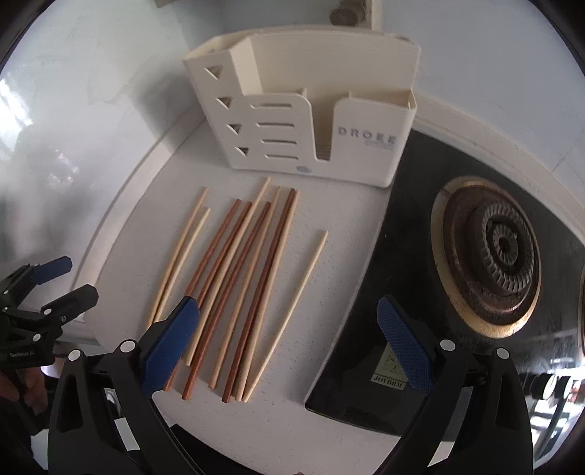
Prompt: Is pixel (357, 336) farther from the camera than pixel (319, 225), or is it the other way around?
Response: pixel (319, 225)

Prompt: Find out if pixel (312, 367) is farther than 9.7 cm from the camera
Return a boolean.
Response: True

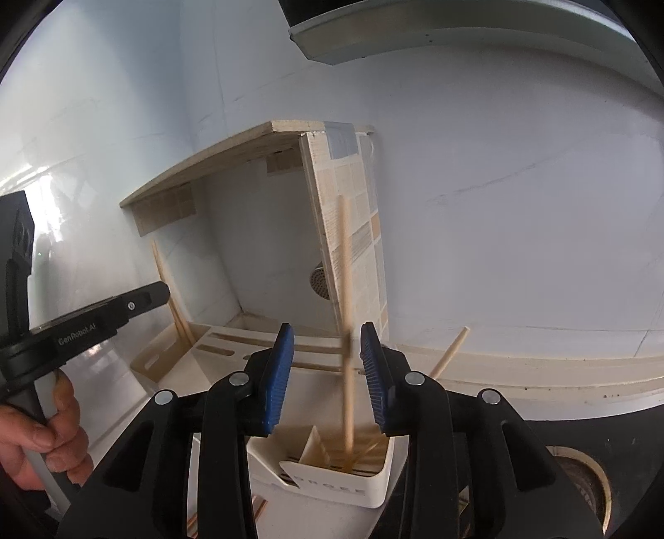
Prompt: Is pixel (420, 95) farther from the camera than pixel (317, 78), or is it the other way around?
Response: pixel (317, 78)

Prompt: Find out if pixel (447, 95) is farther than 8 cm from the camera
Return a boolean.
Response: True

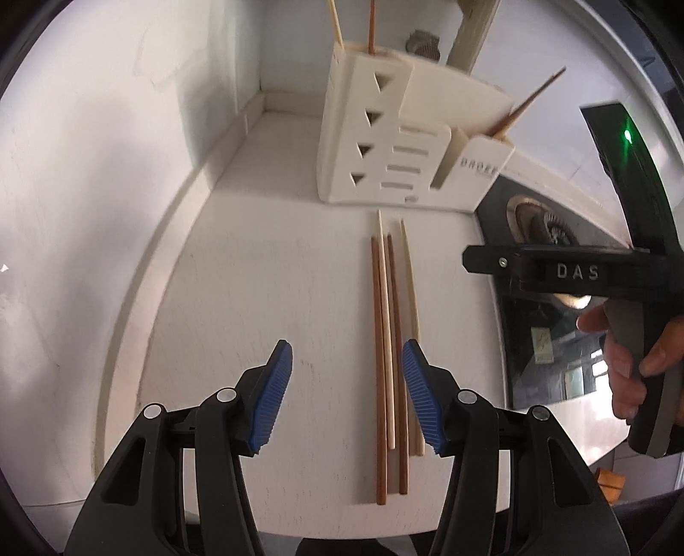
Prompt: Is pixel (386, 374) farther from the camera than pixel (540, 287), or is it the other way around?
Response: pixel (386, 374)

Prompt: Find out if pixel (440, 309) is farther than 10 cm from the camera
Return a boolean.
Response: True

